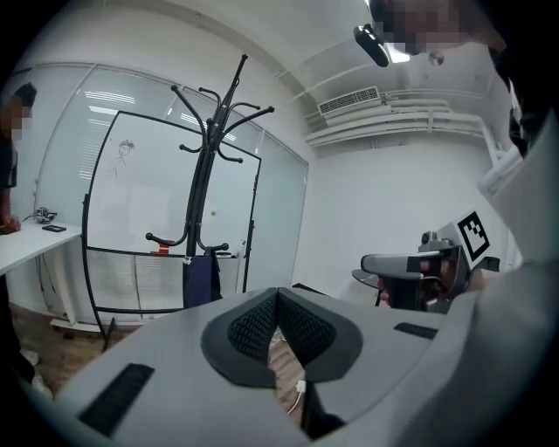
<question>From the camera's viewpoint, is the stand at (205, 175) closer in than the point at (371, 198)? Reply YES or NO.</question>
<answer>YES</answer>
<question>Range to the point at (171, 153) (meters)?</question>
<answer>0.646 meters</answer>
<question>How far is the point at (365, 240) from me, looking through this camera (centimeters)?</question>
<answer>170.3 centimeters</answer>
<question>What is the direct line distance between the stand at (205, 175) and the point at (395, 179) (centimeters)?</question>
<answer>228.7 centimeters</answer>
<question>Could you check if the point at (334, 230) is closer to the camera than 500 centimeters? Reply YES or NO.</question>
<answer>YES</answer>
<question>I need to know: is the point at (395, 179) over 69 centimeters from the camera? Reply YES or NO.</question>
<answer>YES</answer>
